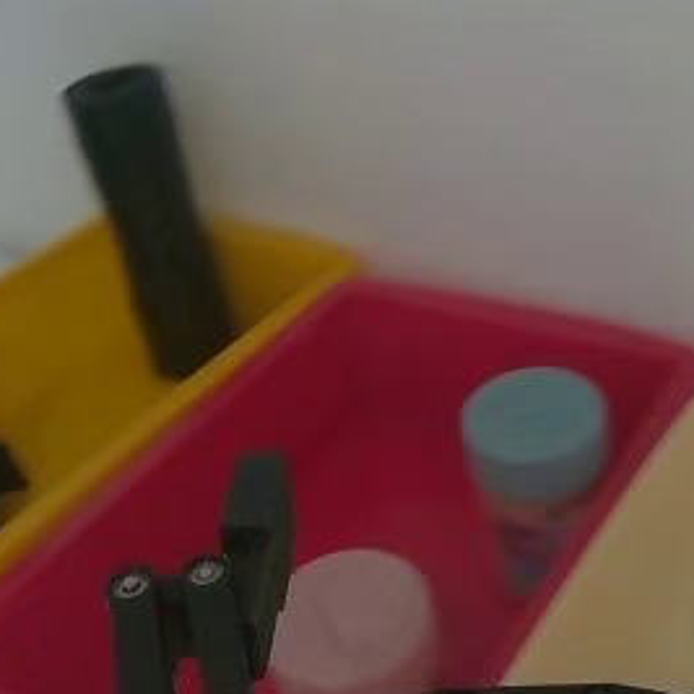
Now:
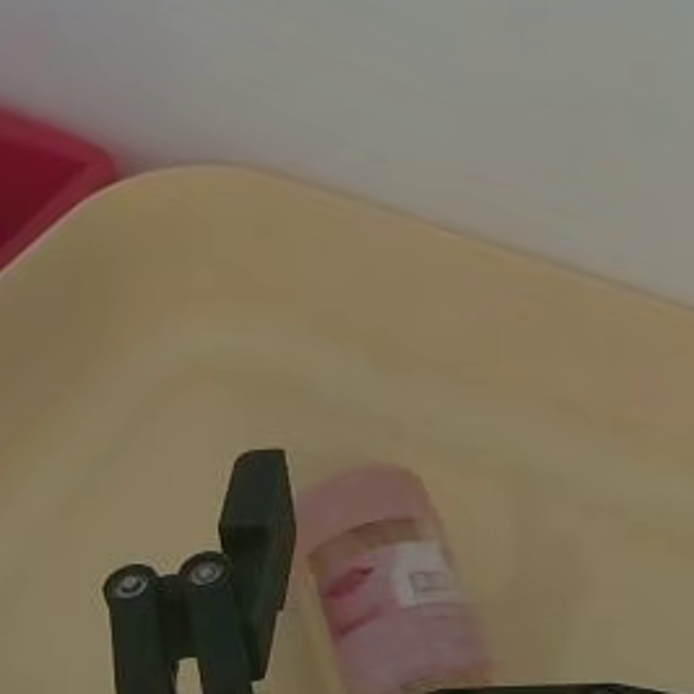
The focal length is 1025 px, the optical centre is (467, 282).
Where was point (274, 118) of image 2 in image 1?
out of view
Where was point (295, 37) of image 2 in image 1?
out of view
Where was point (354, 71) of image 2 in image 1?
out of view
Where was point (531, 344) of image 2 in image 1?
out of view
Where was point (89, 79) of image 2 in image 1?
[668, 283]
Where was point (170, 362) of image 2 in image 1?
out of view
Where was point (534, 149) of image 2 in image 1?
out of view
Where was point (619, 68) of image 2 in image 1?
out of view
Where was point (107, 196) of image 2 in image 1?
out of view
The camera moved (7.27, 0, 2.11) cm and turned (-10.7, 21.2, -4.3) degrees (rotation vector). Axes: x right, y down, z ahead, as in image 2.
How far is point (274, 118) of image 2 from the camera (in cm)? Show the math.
Same point in image 1: out of view, so can't triangulate
Depth by eye ≈ 36.5 cm
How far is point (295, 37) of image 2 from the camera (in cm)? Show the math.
Same point in image 1: out of view, so can't triangulate
Depth by eye ≈ 34.0 cm
